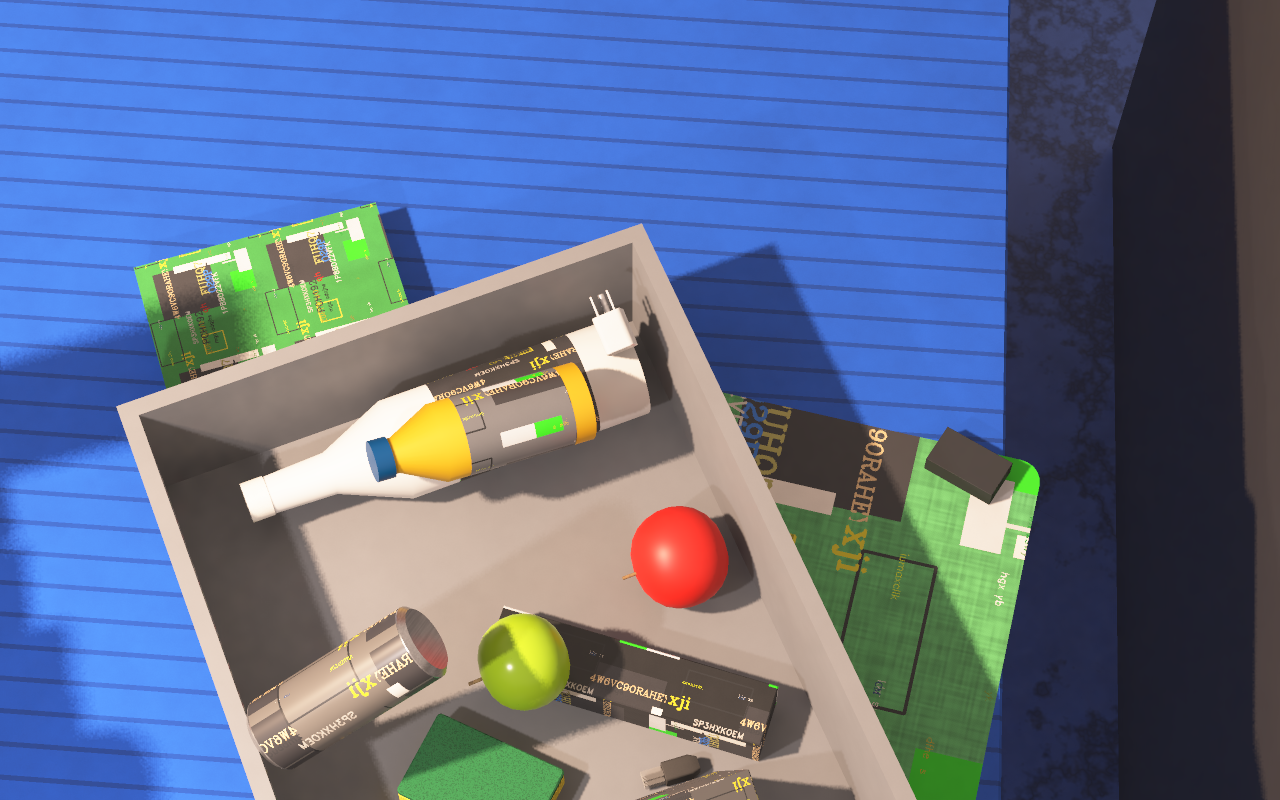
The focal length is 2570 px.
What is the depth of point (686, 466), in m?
1.92
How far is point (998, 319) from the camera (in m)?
1.98
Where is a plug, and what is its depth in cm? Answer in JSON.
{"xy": [671, 772], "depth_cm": 179.3}
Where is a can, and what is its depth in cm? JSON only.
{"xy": [347, 688], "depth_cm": 166.7}
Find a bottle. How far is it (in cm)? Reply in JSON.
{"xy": [489, 427], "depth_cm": 179.3}
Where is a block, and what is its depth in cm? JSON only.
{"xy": [968, 465], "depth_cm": 190.4}
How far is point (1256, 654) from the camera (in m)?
2.11
